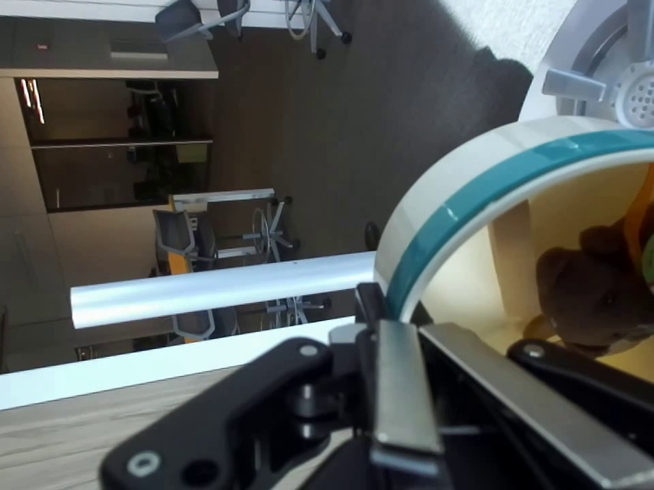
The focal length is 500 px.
Operator: Which is nearest the camera out of the spot at pixel column 281, row 150 and the brown toy @ column 597, row 300?
Robot: The brown toy @ column 597, row 300.
Operator: The spot at pixel column 620, row 211 is how far from the camera? Roughly is fine.
Robot: Approx. 0.2 meters.
Operator: distance from camera to the spot at pixel column 275, row 176? Roughly is fine.
Robot: Approx. 5.1 meters.
